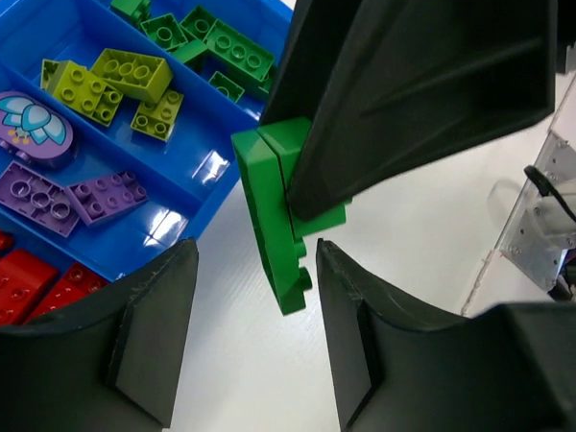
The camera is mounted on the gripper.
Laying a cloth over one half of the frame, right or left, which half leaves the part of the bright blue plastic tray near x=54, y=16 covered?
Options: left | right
left
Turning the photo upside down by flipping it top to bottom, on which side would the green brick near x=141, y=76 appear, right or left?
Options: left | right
left
